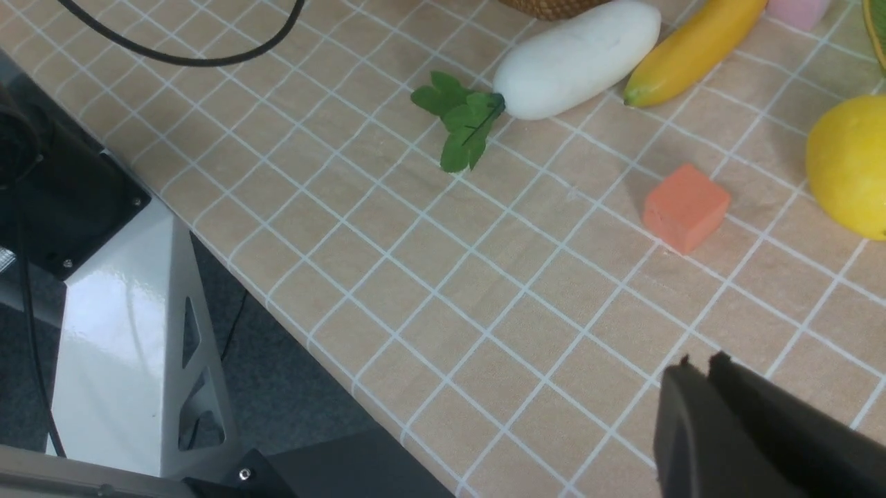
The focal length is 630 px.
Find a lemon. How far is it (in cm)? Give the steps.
Pixel: (847, 166)
Edge pixels: (845, 100), (845, 227)
Span in pixels = 227 - 100 = 127 px
True span: about 7.4 cm
Distance = focal length * true span / span in pixels = 630 * 7.4 / 127 = 36.7 cm
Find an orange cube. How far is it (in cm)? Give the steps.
Pixel: (686, 208)
Edge pixels: (660, 239), (709, 178)
Span in pixels = sqrt((709 - 660)^2 + (239 - 178)^2) = 78 px
True span: about 4.7 cm
Distance = focal length * true span / span in pixels = 630 * 4.7 / 78 = 38.0 cm
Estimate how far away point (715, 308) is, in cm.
38.6
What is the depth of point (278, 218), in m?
0.485
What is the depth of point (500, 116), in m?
0.483
